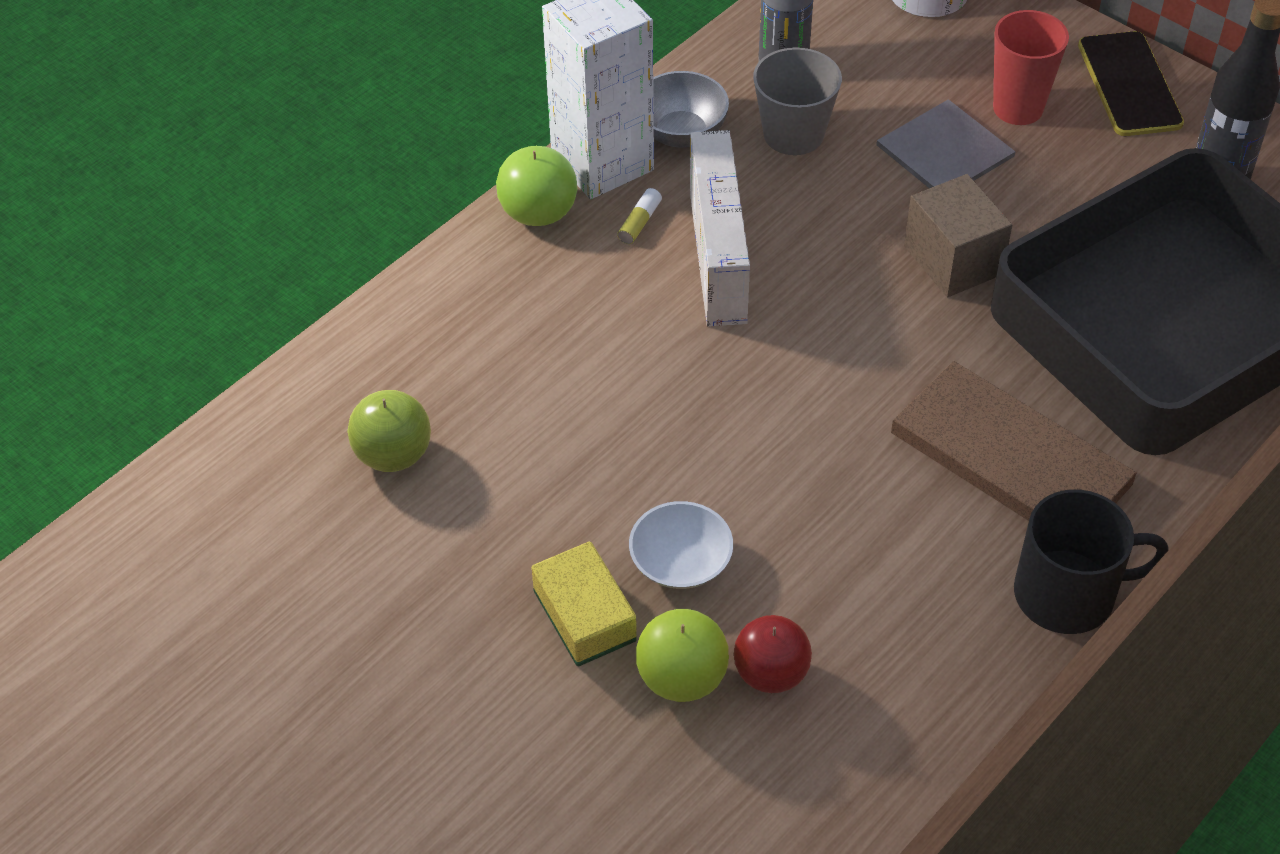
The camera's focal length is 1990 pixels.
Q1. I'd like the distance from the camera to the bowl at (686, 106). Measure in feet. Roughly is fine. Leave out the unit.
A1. 7

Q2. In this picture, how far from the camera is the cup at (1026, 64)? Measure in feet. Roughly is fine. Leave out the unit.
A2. 7

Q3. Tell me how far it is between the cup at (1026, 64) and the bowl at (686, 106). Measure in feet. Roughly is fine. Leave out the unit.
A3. 1

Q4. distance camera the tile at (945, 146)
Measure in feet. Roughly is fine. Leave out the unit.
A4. 7

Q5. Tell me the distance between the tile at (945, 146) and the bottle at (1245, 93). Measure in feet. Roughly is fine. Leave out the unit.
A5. 1

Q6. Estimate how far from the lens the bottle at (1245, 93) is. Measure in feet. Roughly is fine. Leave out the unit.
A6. 6

